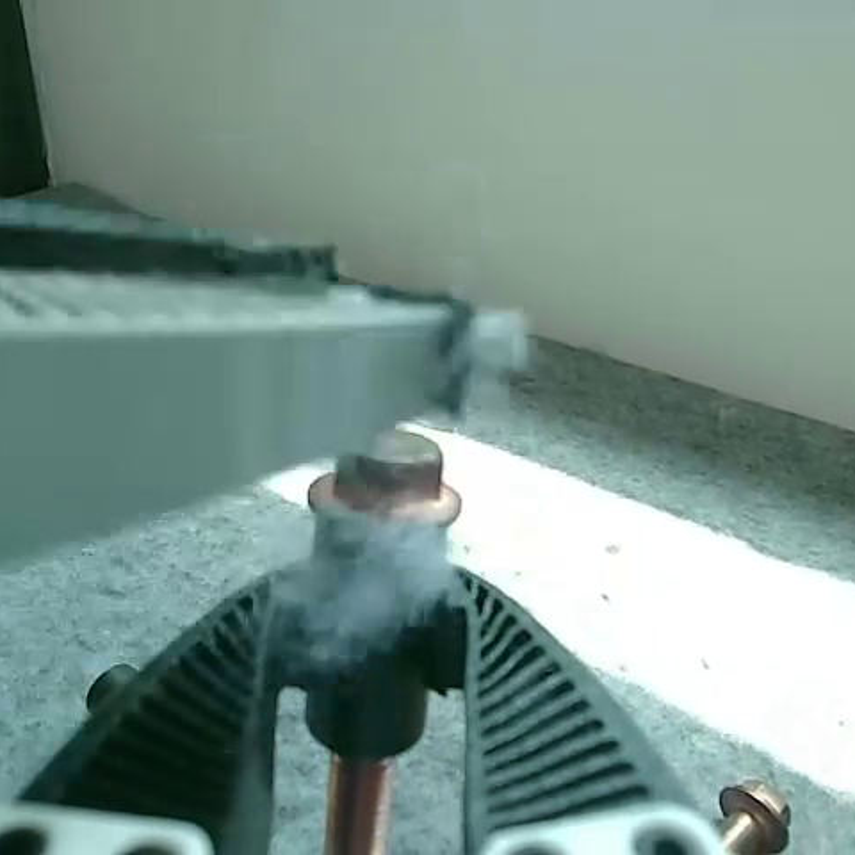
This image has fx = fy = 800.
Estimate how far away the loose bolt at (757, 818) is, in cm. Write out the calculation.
Real size ≈ 1.7 cm
Endpoints: (724, 818), (789, 818)
Size in the image = 789 − 724 = 65 px
Depth = focal length × real size / size in the image = 800 × 1.7 / 65 = 20.9 cm
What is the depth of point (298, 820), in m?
0.23
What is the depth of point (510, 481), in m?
0.38
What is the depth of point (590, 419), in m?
0.43
